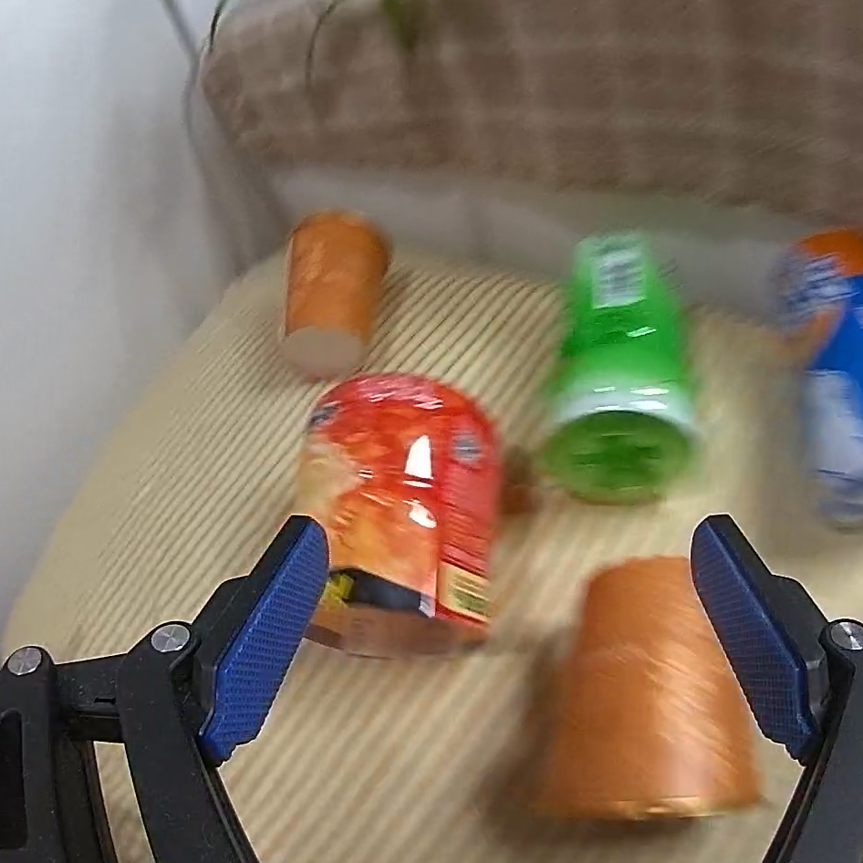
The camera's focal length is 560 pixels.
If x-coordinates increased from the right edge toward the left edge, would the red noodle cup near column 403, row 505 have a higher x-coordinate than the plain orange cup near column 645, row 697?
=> Yes.
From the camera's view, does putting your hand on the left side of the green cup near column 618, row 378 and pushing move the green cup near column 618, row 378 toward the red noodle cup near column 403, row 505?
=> No.
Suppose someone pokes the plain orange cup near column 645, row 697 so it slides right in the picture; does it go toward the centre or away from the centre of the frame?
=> Away from the centre.
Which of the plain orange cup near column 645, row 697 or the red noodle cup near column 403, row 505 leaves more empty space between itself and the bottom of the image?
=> The red noodle cup.
